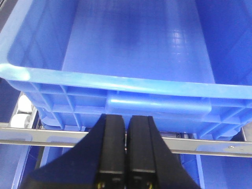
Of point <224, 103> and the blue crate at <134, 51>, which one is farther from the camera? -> blue crate at <134, 51>
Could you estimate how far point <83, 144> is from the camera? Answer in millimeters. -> 86
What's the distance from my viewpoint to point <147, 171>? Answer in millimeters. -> 75
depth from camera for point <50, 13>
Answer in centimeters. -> 29.8
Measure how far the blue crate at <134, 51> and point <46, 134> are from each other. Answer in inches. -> 9.1
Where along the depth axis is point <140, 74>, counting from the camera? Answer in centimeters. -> 38.2
